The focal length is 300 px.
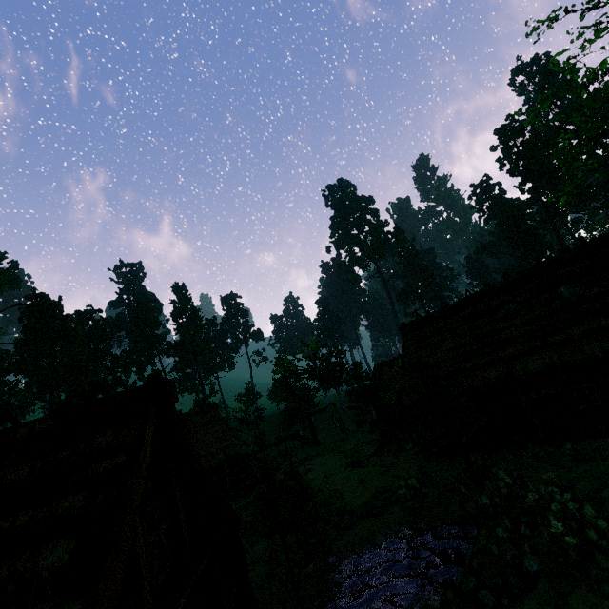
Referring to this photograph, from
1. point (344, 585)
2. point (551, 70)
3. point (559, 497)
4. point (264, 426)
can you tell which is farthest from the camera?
point (551, 70)

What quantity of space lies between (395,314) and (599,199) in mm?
48147

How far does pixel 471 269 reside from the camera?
72.7 metres

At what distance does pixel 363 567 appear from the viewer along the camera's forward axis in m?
12.3

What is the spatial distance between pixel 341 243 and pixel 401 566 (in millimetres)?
70685

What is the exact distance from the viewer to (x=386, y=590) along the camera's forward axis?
1088 centimetres

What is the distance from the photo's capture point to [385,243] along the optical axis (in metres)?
73.9

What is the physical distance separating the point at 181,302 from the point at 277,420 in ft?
106

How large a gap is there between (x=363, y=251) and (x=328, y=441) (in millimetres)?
44862

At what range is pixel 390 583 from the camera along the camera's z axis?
36.7 feet

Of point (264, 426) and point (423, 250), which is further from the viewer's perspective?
point (423, 250)

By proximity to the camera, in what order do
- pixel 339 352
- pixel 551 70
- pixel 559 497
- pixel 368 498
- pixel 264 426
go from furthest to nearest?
pixel 551 70, pixel 264 426, pixel 339 352, pixel 368 498, pixel 559 497

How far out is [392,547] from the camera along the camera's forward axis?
13.0 meters

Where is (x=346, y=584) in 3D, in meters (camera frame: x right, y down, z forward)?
(1.61, 10.63, 11.55)

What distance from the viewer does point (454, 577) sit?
393 inches

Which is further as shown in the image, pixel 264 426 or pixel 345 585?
pixel 264 426

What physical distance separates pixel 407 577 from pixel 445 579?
1556 millimetres

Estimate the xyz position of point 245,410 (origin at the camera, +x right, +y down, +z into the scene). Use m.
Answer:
(-8.51, 15.43, 44.28)

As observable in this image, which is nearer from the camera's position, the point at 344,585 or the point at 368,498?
the point at 344,585

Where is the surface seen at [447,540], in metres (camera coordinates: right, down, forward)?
(5.59, 9.23, 11.89)

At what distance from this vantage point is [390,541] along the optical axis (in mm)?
13242

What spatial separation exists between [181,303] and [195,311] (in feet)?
11.4

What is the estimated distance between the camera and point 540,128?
65.4 metres
